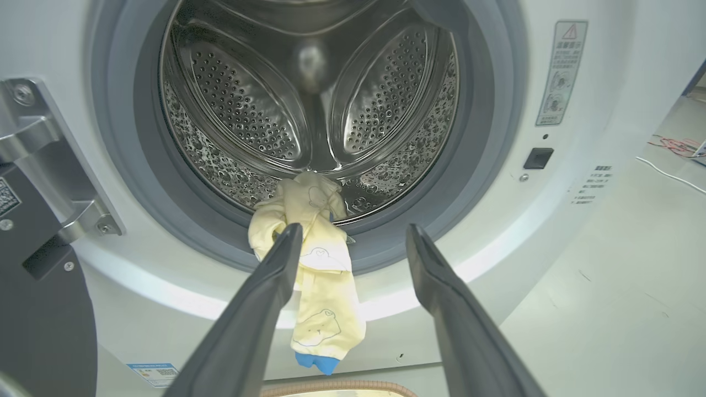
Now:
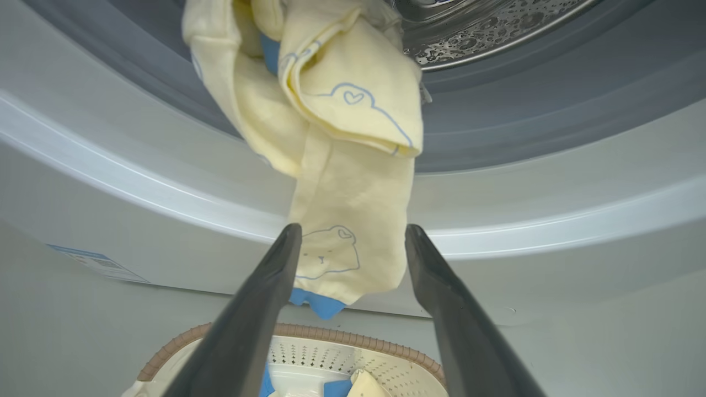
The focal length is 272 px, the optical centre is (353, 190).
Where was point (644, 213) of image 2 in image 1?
[486, 261]
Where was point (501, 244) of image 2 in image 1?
hidden
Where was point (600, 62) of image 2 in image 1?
[425, 209]
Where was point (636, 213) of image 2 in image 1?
[483, 262]
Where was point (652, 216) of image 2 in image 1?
[491, 262]
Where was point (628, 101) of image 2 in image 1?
[438, 224]
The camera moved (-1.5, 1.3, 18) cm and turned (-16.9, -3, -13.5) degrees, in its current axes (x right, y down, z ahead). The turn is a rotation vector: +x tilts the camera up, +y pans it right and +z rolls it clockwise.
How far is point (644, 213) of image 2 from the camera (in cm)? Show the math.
In image 1: (486, 261)
Lens distortion: too large to triangulate
Estimated depth ≈ 16.4 cm
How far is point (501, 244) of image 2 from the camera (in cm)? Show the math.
In image 1: hidden, so can't triangulate
Estimated depth ≈ 20.9 cm
